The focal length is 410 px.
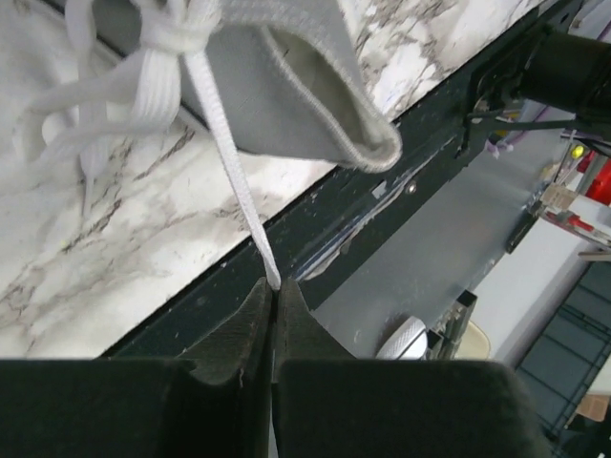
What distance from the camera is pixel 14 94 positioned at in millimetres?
125

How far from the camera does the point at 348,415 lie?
31mm

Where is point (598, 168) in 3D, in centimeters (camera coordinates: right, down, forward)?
(87.5, -18.1, 124.4)

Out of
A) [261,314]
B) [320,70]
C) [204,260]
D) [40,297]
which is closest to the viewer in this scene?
[261,314]

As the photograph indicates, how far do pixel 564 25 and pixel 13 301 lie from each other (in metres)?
0.515

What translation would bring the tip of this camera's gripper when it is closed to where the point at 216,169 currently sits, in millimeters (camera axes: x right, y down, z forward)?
(-33, -49, 51)

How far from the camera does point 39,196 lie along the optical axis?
14.6cm

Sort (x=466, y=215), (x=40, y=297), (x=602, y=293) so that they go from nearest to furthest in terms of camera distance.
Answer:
1. (x=40, y=297)
2. (x=466, y=215)
3. (x=602, y=293)

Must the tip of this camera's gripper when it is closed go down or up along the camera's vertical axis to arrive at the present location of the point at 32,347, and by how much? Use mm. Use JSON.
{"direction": "down", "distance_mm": 31}

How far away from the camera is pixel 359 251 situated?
1.173 feet

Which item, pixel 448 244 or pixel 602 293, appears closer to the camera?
pixel 448 244

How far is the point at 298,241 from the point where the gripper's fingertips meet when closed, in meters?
0.139

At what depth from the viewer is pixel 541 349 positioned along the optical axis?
235.9 centimetres

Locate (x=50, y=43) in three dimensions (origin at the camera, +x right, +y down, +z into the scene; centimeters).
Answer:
(-7.9, -5.7, 12.5)

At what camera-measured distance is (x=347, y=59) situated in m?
0.138

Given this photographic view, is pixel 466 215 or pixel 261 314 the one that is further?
pixel 466 215

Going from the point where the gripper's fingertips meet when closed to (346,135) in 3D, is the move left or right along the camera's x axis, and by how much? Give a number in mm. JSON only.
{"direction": "right", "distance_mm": 25}

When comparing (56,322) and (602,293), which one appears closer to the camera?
(56,322)

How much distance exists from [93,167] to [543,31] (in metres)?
0.404

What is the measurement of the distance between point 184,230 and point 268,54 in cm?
10.4

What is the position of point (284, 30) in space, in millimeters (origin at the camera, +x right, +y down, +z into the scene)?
(-6, -56, 116)

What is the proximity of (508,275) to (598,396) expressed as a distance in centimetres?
77.8

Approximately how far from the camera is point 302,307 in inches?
4.41

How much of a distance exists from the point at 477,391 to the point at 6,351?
7.72 inches

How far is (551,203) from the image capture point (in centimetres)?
76.0

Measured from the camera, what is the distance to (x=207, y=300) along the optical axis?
24.7cm

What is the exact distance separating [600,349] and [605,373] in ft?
0.429
